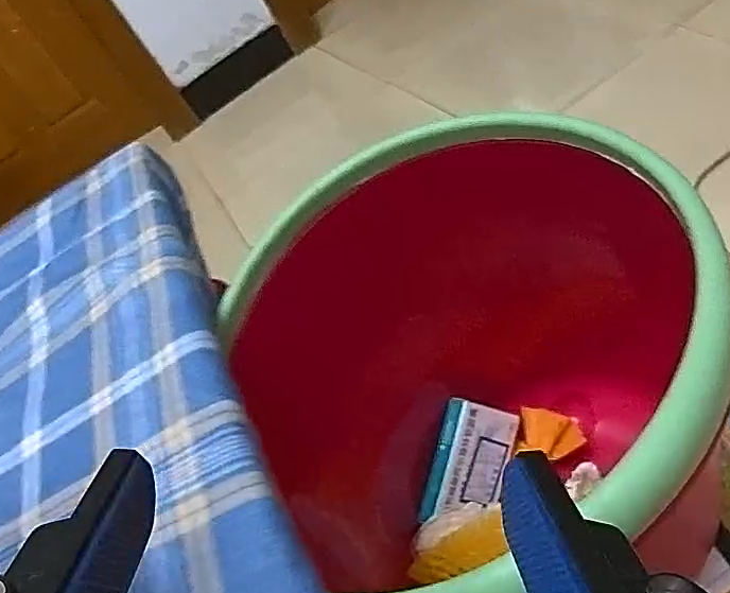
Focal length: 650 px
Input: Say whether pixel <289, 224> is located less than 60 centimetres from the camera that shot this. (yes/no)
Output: Yes.
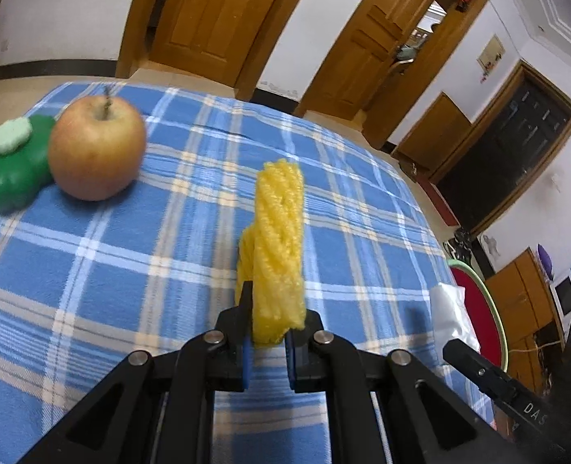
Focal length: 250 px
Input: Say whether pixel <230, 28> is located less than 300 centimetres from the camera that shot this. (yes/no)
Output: Yes.
